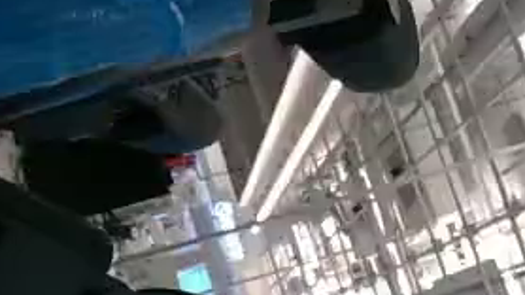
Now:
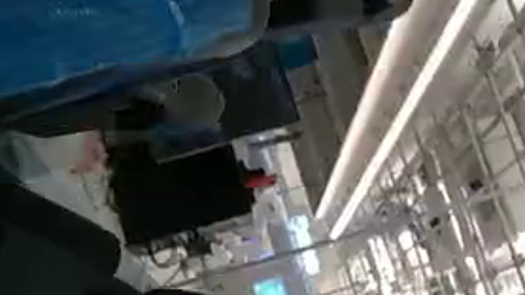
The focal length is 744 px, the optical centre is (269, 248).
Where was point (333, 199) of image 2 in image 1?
[257, 184]
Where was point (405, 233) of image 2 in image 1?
[328, 219]
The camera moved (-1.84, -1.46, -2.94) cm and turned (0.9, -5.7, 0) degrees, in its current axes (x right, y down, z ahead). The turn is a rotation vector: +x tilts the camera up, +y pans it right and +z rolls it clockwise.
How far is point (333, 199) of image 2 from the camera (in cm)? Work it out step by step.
In image 1: (257, 184)
Lens distortion: small
With the camera's turn undone = (257, 184) rotated by (-0.9, 5.7, 0) degrees = (331, 196)
Shift in y = 196 - 199 = -3 px, too small to triangulate
Depth ≈ 580.6 cm
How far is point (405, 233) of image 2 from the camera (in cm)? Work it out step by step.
In image 1: (328, 219)
Lens distortion: small
With the camera's turn undone = (328, 219) rotated by (-0.9, 5.7, 0) degrees = (403, 230)
Shift in y = 230 - 233 = -3 px, too small to triangulate
Depth ≈ 594.9 cm
